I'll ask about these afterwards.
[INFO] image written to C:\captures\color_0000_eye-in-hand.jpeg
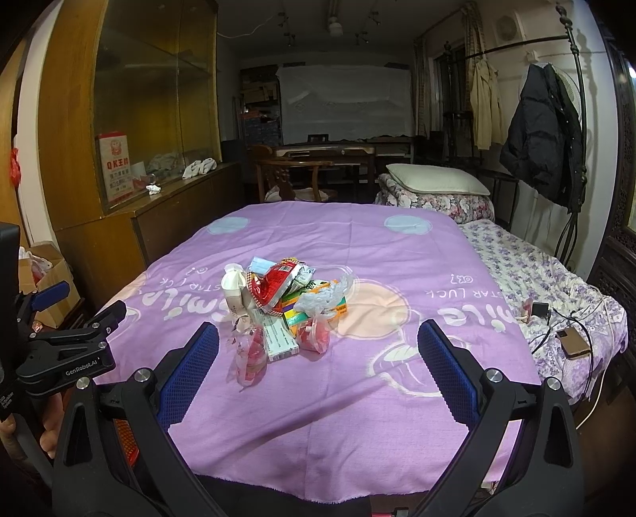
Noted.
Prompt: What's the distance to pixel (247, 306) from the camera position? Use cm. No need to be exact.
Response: 36

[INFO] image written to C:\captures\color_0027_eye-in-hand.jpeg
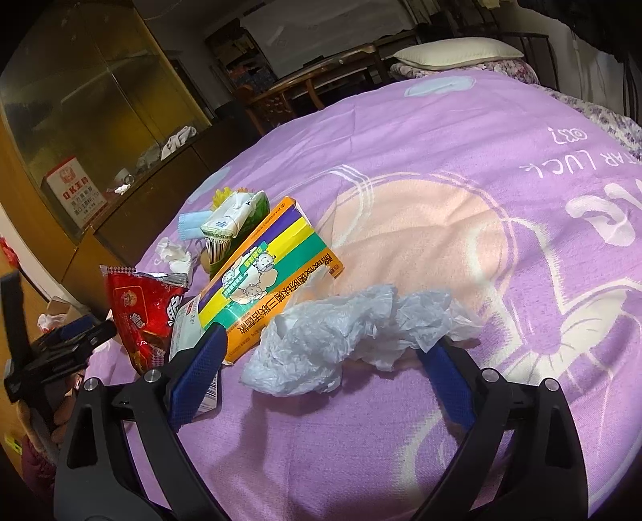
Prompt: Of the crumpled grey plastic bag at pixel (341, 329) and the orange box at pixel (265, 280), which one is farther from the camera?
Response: orange box

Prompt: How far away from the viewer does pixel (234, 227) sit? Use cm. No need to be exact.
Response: 18

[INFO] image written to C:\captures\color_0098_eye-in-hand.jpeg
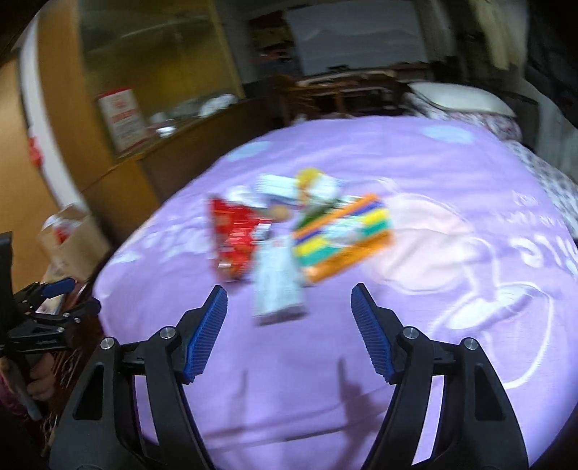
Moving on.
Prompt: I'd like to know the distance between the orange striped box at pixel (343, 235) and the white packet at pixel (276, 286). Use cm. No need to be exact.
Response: 8

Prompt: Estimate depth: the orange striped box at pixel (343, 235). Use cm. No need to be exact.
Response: 22

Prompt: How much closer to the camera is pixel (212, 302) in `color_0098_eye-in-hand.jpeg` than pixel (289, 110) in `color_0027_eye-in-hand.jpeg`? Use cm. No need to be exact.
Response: 95

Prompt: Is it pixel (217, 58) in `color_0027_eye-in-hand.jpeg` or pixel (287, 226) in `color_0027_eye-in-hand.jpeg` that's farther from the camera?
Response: pixel (217, 58) in `color_0027_eye-in-hand.jpeg`

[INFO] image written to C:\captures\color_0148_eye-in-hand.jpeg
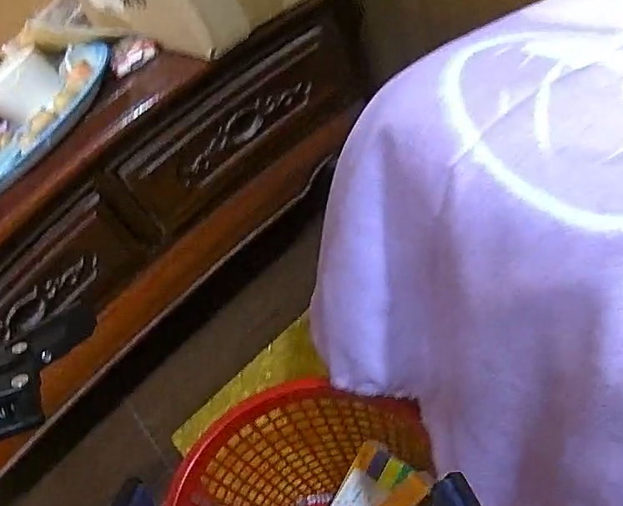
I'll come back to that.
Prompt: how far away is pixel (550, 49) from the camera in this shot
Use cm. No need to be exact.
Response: 21

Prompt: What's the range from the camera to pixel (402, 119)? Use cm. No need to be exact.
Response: 23

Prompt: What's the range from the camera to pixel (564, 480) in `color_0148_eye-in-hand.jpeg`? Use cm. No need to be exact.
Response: 15

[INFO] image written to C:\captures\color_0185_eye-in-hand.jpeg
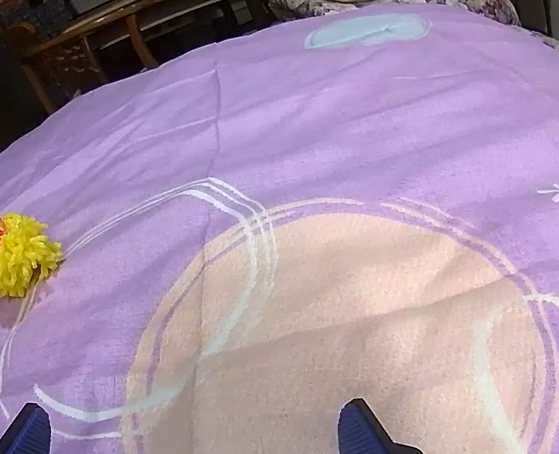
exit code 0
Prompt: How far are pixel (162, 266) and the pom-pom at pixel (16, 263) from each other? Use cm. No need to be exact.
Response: 8

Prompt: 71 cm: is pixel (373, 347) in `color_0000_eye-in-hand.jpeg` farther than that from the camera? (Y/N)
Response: N

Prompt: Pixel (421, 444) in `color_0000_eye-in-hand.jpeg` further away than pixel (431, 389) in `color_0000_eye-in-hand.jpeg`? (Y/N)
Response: N

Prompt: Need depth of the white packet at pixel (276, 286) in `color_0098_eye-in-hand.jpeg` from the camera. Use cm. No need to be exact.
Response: 21

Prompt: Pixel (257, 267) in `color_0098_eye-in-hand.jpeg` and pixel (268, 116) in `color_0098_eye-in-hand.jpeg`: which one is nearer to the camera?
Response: pixel (257, 267) in `color_0098_eye-in-hand.jpeg`

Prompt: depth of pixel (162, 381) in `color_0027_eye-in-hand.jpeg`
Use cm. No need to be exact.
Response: 6

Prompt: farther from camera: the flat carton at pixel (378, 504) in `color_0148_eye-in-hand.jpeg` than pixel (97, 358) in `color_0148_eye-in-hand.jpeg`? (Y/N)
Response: N

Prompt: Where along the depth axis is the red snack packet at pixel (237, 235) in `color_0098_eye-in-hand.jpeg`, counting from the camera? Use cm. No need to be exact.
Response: 25

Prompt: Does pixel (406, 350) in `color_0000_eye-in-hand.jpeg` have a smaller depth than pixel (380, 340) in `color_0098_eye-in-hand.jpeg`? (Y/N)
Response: N

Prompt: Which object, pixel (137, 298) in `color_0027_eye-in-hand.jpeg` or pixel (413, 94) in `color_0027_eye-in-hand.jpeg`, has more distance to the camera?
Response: pixel (413, 94) in `color_0027_eye-in-hand.jpeg`

